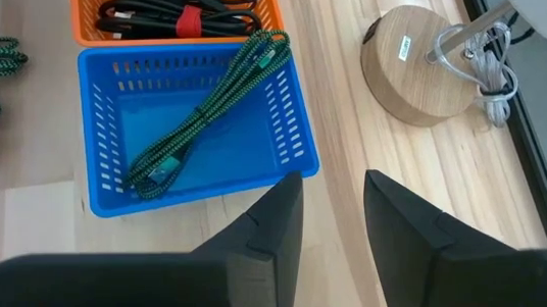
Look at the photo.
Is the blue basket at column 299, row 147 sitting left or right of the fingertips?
Confirmed: left.
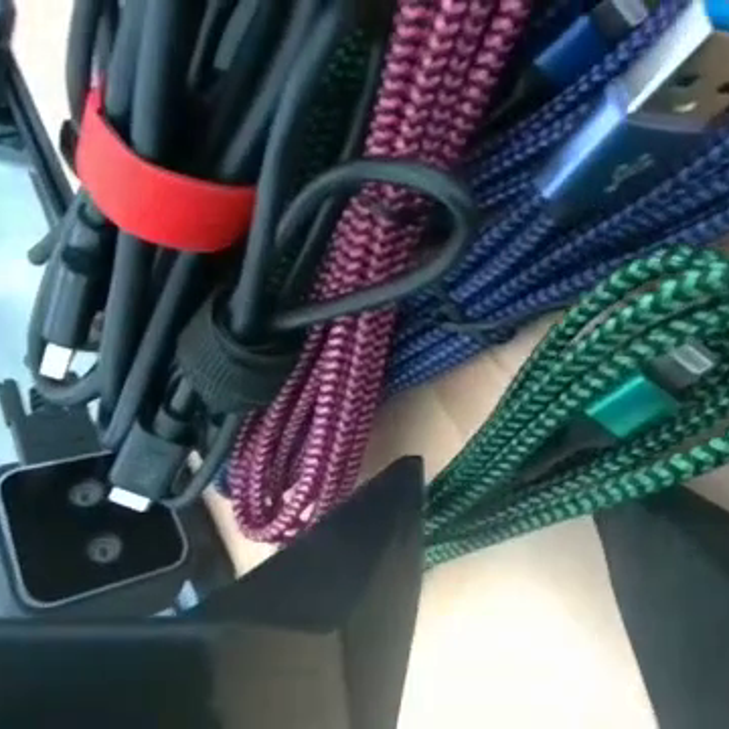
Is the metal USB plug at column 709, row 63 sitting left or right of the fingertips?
Confirmed: right.
